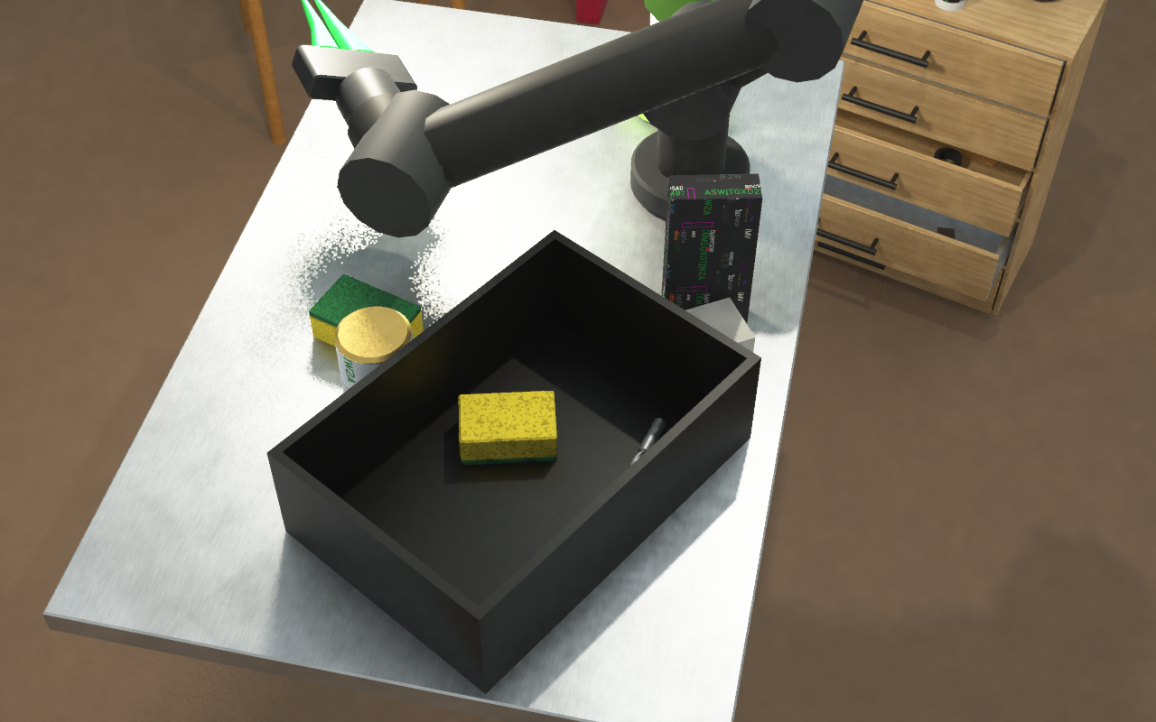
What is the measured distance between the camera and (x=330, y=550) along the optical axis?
1402 mm

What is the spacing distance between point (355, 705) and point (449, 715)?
13.8 cm

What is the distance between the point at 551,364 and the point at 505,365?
4.7 centimetres

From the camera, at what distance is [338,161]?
1.805 m

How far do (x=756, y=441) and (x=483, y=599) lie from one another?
0.321 metres

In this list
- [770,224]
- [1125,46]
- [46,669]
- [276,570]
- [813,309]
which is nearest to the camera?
[276,570]

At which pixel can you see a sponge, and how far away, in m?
[508, 428], 1.488 m

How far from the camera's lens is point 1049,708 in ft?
7.369

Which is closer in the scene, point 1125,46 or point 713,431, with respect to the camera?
point 713,431

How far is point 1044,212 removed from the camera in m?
2.942

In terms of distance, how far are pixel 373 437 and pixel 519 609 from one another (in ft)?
0.856

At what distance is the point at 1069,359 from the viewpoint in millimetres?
2695

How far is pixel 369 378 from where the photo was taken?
1424mm

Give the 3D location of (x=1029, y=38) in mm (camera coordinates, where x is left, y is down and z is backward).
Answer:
(-691, -495, -2371)

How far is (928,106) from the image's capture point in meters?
2.513

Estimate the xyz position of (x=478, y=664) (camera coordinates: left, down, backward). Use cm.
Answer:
(8.5, 25.8, -131.4)

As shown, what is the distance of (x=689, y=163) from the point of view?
1703mm

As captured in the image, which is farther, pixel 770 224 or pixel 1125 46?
pixel 1125 46
